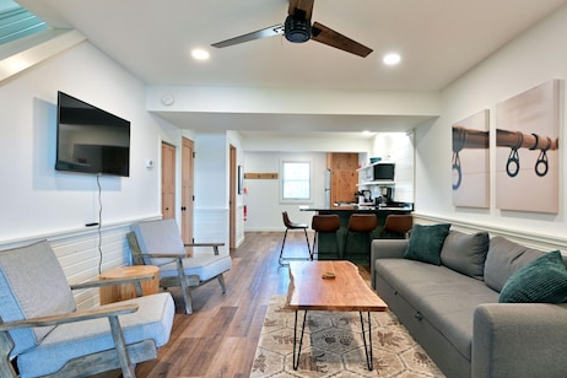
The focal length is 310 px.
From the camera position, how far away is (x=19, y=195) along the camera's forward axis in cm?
239

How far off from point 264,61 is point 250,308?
2.59 m

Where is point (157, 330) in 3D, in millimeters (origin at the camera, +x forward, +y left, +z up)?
(1912, 726, -837)

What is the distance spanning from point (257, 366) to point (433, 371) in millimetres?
1226

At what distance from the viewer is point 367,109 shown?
4133mm

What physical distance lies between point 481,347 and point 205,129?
16.1ft

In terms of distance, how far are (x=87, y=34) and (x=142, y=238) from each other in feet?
6.61

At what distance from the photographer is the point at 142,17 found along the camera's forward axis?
2602 mm

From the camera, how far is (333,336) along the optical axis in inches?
103

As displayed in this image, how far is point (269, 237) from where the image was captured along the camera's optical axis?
27.7 feet

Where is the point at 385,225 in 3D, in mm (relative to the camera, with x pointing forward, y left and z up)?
(4749, -1620, -567)

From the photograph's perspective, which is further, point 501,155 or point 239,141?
point 239,141

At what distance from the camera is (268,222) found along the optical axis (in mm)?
9554

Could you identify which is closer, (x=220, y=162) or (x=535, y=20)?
(x=535, y=20)

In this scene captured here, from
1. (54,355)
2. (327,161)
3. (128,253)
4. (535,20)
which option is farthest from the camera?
(327,161)

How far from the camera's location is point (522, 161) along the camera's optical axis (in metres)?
2.47

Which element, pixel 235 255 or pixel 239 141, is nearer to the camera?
pixel 235 255

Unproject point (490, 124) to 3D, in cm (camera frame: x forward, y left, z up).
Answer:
(297, -208, 64)

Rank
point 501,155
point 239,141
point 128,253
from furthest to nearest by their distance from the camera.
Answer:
point 239,141 > point 128,253 > point 501,155

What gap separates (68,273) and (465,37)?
3980mm

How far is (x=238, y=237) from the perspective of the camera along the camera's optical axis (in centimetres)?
736

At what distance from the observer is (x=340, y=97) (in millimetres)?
4130

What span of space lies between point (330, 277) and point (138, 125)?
2.97 metres
